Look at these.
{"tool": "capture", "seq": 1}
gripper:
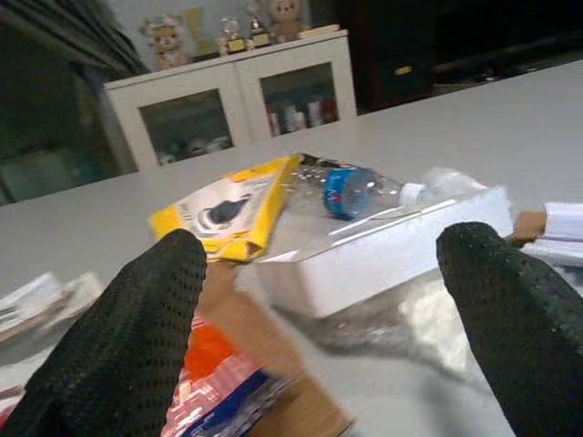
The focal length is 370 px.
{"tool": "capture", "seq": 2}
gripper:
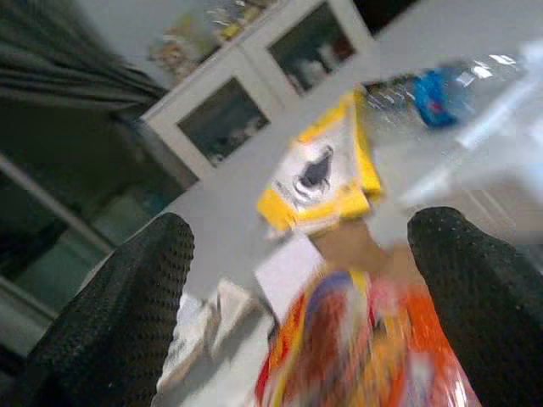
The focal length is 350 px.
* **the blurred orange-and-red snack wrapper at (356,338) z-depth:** 0.14 m
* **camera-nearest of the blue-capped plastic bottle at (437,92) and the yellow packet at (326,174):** the blue-capped plastic bottle
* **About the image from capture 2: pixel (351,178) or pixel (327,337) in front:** pixel (327,337)
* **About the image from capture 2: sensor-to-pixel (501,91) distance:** 0.27 m
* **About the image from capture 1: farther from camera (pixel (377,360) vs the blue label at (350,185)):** the blue label at (350,185)
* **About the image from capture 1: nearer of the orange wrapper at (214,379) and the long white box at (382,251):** the orange wrapper
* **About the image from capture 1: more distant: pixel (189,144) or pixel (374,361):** pixel (189,144)
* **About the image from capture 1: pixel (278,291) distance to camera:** 0.23 m
